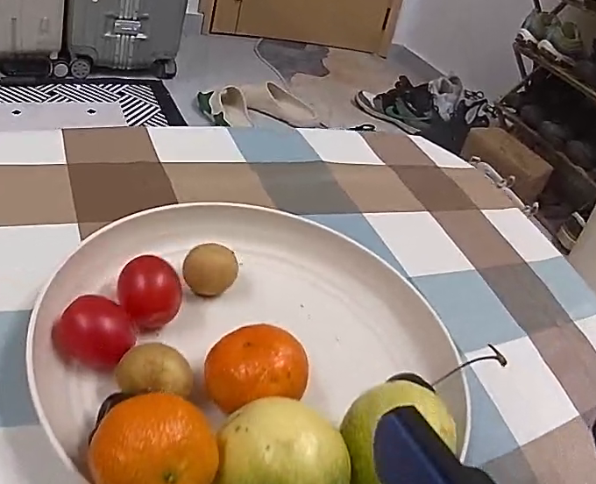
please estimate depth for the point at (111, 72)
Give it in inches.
79.5 in.
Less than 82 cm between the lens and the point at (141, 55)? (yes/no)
No.
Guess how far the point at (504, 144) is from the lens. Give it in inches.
69.3 in.
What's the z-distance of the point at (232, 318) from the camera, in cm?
29.7 cm.
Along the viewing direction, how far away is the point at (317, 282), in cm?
33.8 cm.
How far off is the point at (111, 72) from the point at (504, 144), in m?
1.528 m.
